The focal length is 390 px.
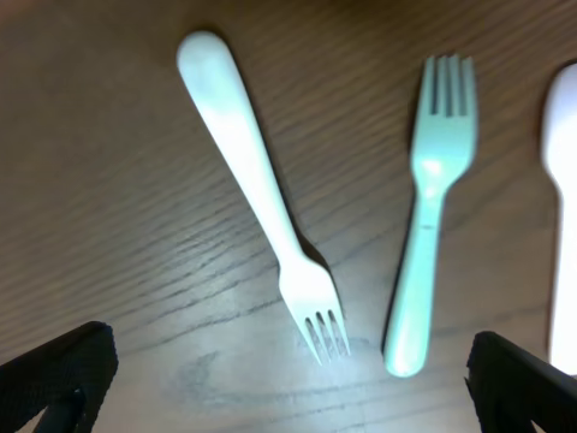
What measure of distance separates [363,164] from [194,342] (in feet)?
0.418

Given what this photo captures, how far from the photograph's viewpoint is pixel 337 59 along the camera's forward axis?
161 mm

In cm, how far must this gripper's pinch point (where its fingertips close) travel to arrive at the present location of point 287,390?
13.9

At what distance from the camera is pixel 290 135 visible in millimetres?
171

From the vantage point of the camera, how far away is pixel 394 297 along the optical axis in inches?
7.72

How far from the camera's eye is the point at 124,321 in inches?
7.99

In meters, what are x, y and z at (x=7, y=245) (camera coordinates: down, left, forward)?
(0.014, 0.137, 0.188)

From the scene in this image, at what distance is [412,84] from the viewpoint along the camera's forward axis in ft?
0.539

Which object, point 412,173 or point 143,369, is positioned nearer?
point 412,173

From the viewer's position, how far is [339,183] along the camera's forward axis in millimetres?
178

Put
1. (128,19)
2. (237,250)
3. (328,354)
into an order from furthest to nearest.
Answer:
(328,354)
(237,250)
(128,19)

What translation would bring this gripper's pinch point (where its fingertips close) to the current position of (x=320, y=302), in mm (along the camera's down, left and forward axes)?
(8, -16, 99)

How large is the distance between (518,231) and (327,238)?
0.092 meters

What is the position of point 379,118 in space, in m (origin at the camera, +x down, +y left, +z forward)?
(-0.043, -0.039, 0.169)

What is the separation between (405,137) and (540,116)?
59 millimetres

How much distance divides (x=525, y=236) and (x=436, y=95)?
8.4 cm

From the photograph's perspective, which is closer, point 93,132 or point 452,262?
point 93,132

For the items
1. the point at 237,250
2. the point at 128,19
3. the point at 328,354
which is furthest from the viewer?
the point at 328,354

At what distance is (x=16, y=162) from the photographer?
175mm

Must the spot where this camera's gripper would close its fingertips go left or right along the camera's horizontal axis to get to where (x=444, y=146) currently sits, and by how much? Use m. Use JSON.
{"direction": "right", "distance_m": 0.065}

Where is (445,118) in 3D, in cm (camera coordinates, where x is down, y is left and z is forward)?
(-4.0, -6.5, 16.0)

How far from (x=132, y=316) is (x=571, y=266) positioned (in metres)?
0.223

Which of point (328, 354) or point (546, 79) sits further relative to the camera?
point (328, 354)

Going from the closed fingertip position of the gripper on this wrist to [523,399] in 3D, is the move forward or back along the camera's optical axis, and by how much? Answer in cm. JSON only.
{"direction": "back", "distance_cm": 2.1}

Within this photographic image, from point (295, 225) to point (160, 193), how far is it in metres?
0.064

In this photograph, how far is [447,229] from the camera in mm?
186

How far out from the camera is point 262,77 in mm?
163
